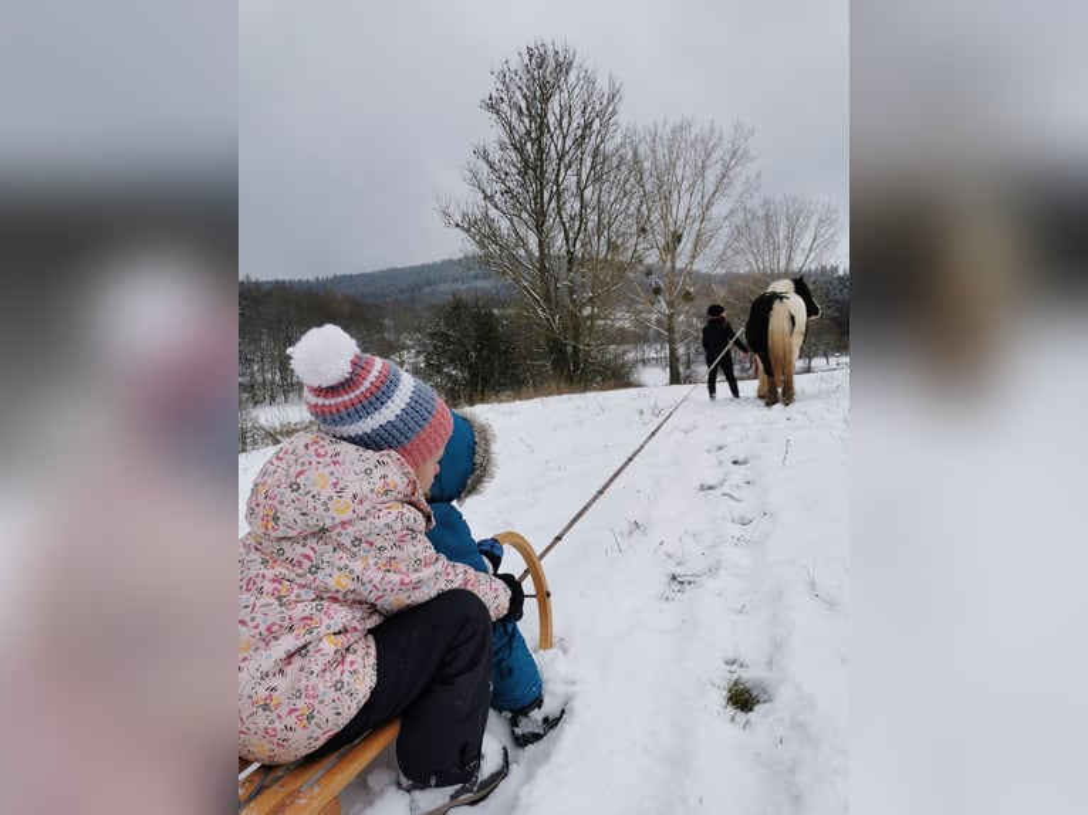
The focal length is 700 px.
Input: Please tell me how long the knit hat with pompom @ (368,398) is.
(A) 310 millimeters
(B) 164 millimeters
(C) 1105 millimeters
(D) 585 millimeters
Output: (A) 310 millimeters
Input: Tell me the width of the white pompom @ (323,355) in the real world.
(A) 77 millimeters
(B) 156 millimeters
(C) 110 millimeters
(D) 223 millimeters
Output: (C) 110 millimeters
